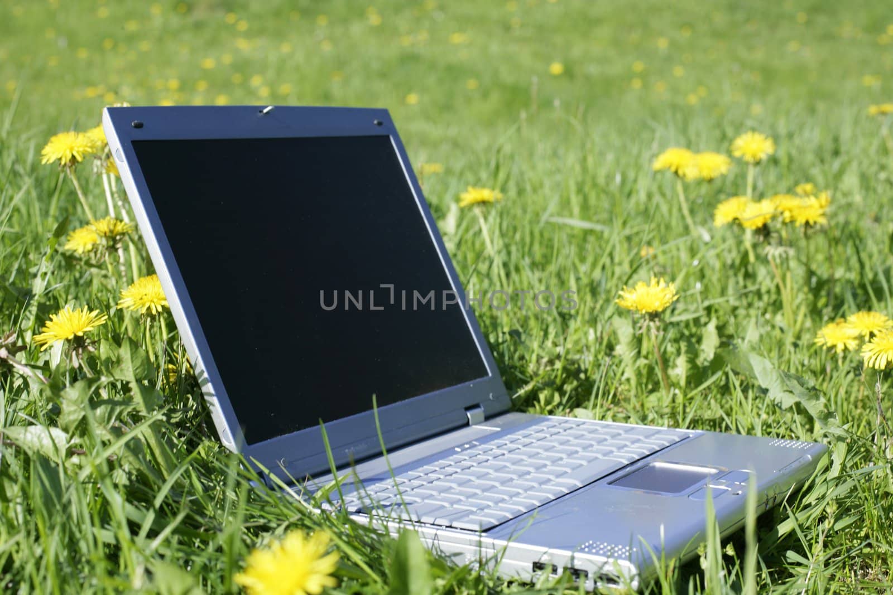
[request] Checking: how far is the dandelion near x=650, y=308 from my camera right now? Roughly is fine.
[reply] roughly 106 cm
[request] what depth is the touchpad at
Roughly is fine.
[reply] roughly 91 cm
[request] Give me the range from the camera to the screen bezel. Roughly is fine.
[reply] roughly 90 cm
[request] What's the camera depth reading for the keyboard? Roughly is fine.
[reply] roughly 92 cm
